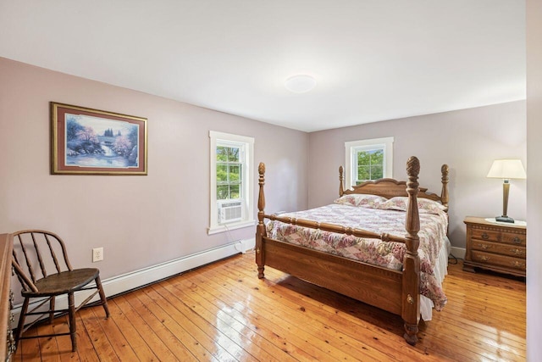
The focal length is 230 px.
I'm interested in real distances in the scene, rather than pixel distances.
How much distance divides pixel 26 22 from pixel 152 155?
1461 mm

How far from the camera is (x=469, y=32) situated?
1.54 metres

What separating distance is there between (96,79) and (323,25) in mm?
2201

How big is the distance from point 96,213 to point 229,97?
1908mm

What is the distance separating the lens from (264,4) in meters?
1.30

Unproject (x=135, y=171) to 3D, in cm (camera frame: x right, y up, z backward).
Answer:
(-152, 10, -259)

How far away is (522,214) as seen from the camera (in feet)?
9.71

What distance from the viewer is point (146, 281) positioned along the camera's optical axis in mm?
2643

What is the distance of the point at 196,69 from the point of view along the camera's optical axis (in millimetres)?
2082

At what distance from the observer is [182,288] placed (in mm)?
2586

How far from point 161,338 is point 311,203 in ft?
12.5

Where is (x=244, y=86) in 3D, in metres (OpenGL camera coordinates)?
(-0.29, 1.02, -2.47)

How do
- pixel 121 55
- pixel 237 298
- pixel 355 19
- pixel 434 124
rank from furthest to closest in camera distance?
pixel 434 124, pixel 237 298, pixel 121 55, pixel 355 19

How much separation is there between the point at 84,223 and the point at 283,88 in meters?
2.45

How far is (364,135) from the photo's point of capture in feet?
14.0

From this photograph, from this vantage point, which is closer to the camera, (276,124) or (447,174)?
(447,174)

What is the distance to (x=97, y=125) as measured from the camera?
2.31 m

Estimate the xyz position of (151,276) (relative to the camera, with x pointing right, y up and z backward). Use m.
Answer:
(-1.40, -1.12, -2.69)

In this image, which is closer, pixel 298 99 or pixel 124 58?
pixel 124 58

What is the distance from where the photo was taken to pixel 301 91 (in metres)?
2.36

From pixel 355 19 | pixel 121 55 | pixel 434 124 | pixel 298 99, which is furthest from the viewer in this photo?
pixel 434 124

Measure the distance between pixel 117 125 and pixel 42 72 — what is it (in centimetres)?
67
